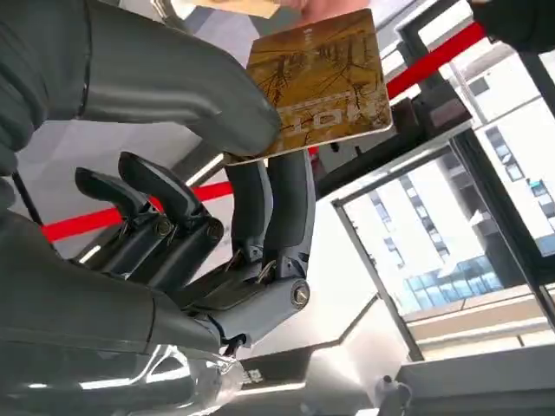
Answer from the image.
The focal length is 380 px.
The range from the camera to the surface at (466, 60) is 3.6 m.
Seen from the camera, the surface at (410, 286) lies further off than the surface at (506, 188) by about 0.8 m.
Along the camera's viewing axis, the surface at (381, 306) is 3.8 m out.
